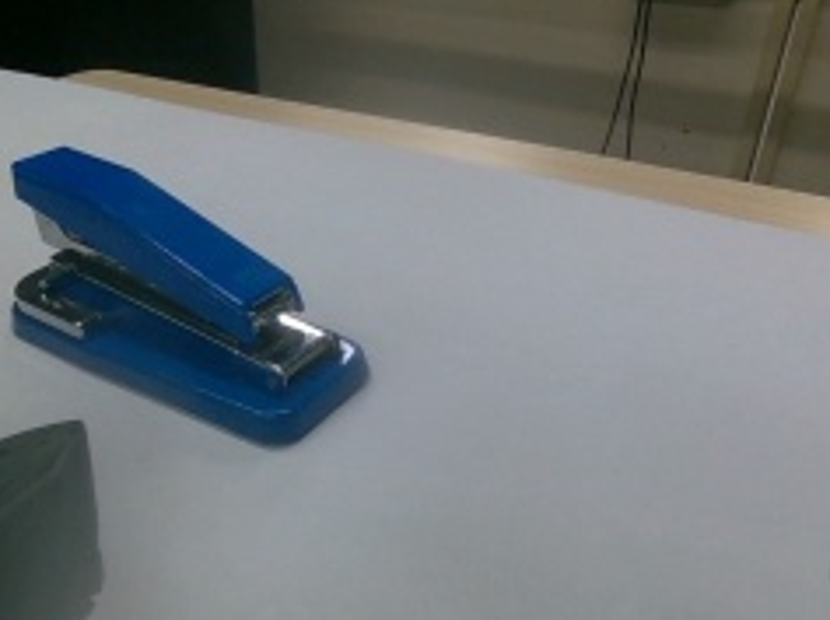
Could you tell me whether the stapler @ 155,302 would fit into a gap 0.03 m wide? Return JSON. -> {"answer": false}
